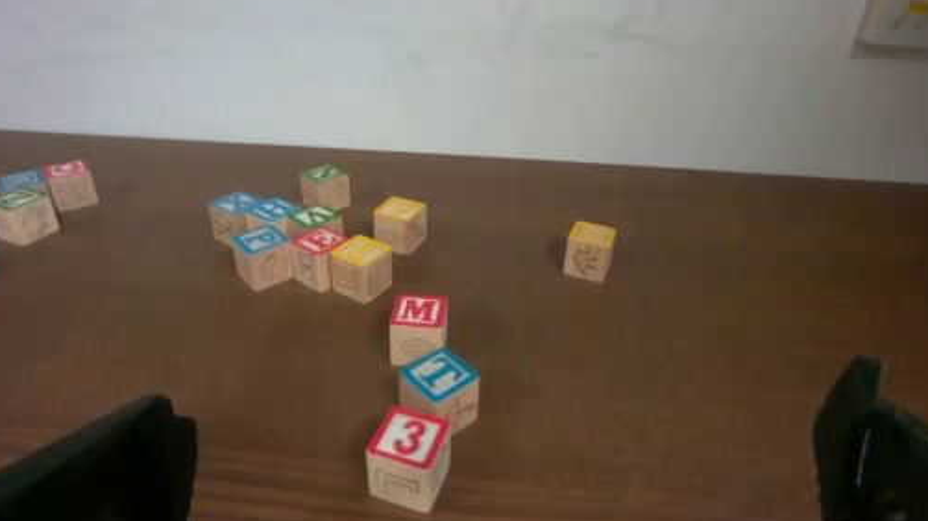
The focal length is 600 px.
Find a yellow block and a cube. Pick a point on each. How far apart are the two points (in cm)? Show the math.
Yellow block: at (594, 233), depth ≈ 44.2 cm
Cube: at (420, 309), depth ≈ 35.4 cm
Offset in the image plane ≈ 12.7 cm
Depth offset = 44.2 - 35.4 = 8.8 cm
Total distance = √(offset in the image plane² + depth offset²) = √(12.7² + 8.8²) = 15.5 cm
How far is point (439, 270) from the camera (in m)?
0.445
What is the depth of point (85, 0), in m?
0.576
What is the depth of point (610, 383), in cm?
35.0
